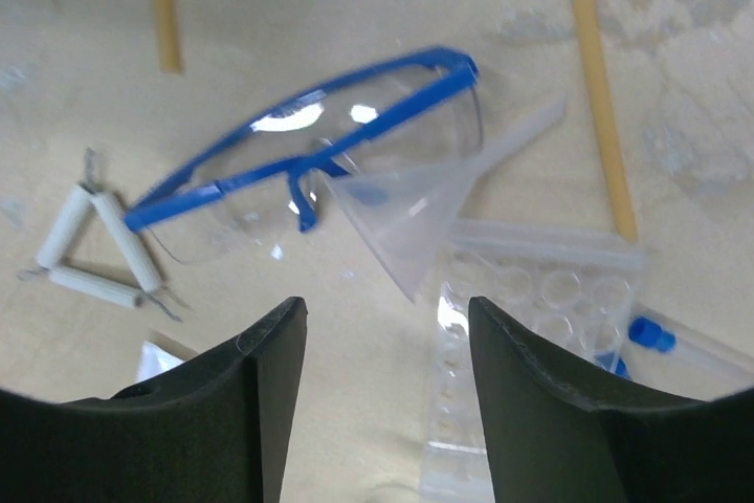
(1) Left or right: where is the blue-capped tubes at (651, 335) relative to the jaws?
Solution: right
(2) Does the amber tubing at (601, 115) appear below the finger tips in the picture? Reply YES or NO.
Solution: NO
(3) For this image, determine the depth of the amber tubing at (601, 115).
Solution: 188 millimetres
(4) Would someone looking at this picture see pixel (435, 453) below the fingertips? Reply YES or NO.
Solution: YES
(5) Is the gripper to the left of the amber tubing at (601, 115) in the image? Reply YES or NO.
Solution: YES
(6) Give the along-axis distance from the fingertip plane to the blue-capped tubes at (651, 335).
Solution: 19 millimetres
